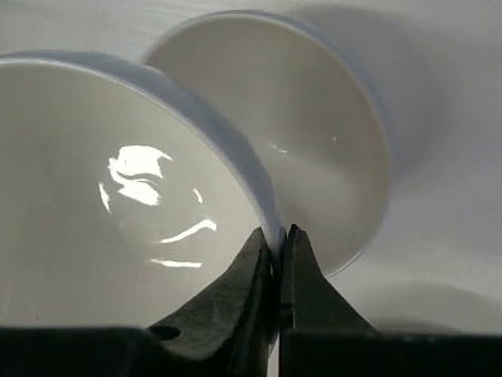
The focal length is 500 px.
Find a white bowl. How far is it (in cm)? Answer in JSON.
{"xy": [301, 99], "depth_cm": 24.0}
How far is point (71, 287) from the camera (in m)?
0.167
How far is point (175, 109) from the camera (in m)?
0.118
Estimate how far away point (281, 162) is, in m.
0.256
